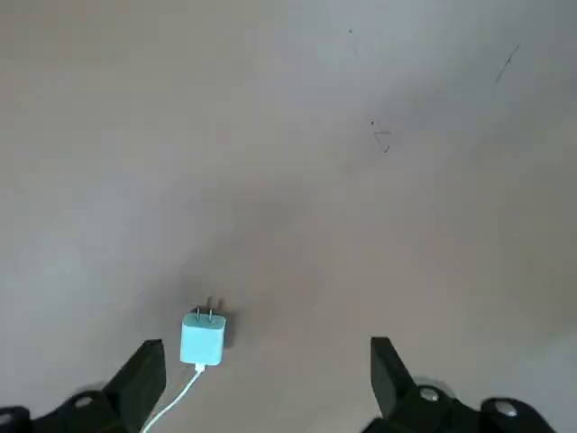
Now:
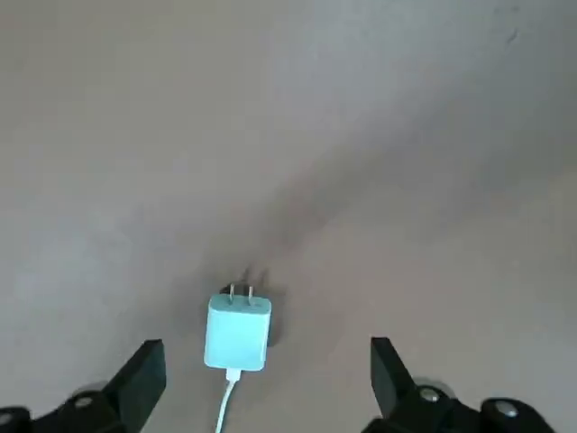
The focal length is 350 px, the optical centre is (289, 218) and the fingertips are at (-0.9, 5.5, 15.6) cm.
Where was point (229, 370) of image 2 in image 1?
[197, 364]
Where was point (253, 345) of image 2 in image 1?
[213, 349]
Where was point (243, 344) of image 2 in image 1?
[205, 348]
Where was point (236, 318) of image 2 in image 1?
[200, 332]
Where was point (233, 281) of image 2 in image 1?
[199, 305]
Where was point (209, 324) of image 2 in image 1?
[183, 335]
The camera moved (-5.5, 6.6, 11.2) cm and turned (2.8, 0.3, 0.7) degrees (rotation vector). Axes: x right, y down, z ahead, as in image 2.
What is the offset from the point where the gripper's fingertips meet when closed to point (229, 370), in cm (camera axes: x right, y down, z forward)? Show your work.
Same point in image 1: (197, 364)
Lens distortion: small
Without the rotation = (197, 364) rotated by (-2.8, -0.3, -0.7) degrees = (195, 386)
Shift in x = 195 − 229 = -34 px
Pixels from centre = 195 − 289 = -94 px
Depth = (focal length × move right − pixels from centre × move ahead) ÷ shift = (350 × (-5.5) − (-94) × 11.2) ÷ (-34) = (-1925 − (-1052.8)) ÷ (-34) = -872.2 ÷ (-34) = 25.7 cm
Right of the camera = (x − centre x) × depth ÷ focal length = (229 − 289) × 25.7 ÷ 350 = -4.4 cm
Down from the camera = (y − centre y) × depth ÷ focal length = (370 − 218) × 25.7 ÷ 350 = 11.2 cm
From the fingertips = (right, down, depth) − fingertips = (-4.4, 11.2, 25.7) − (-0.9, 5.5, 15.6) = (-3.5, 5.7, 10.1) cm
Is that point where the fingertips would close? no
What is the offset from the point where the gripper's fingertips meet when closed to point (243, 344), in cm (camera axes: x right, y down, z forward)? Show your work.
Same point in image 1: (205, 348)
Lens distortion: small
Without the rotation = (205, 348) rotated by (-2.8, -0.3, -0.7) degrees = (203, 369)
Shift in x = 203 − 243 = -40 px
Pixels from centre = 203 − 289 = -86 px
Depth = (focal length × move right − pixels from centre × move ahead) ÷ shift = (350 × (-5.5) − (-86) × 11.2) ÷ (-40) = (-1925 − (-963.2)) ÷ (-40) = -961.8 ÷ (-40) = 24.0 cm
Right of the camera = (x − centre x) × depth ÷ focal length = (243 − 289) × 24.0 ÷ 350 = -3.2 cm
Down from the camera = (y − centre y) × depth ÷ focal length = (344 − 218) × 24.0 ÷ 350 = 8.6 cm
From the fingertips = (right, down, depth) − fingertips = (-3.2, 8.6, 24.0) − (-0.9, 5.5, 15.6) = (-2.3, 3.1, 8.4) cm
Is that point where the fingertips would close? no
